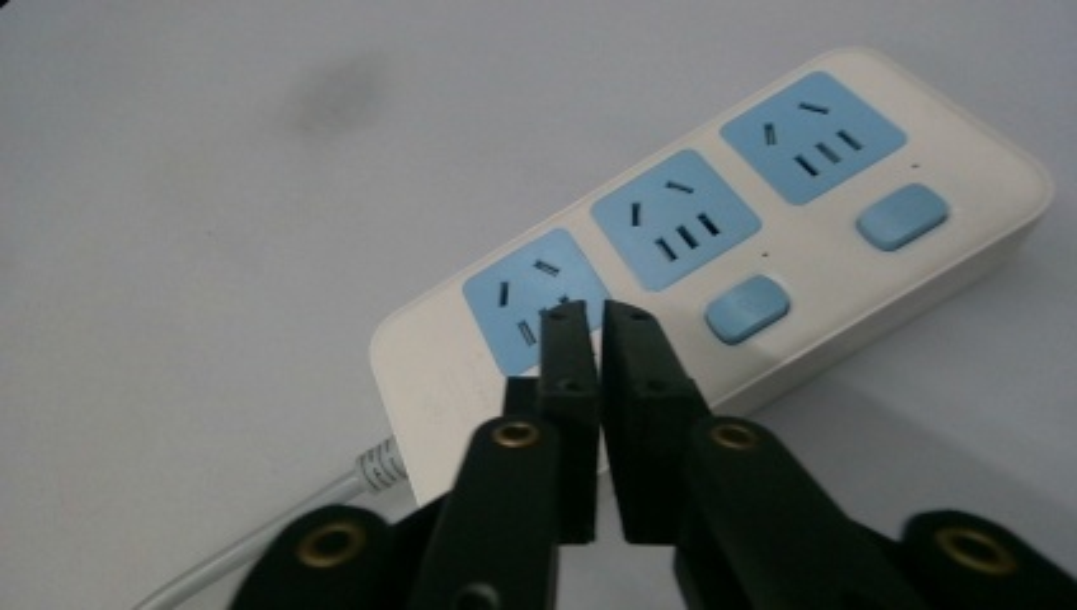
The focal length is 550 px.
With an aperture of 1.7 centimeters, is the gripper wide enough for the socket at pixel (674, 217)?
A. No
B. Yes
A.
Consider the socket. Is the power strip to its right or its left in the image?
A. right
B. left
A.
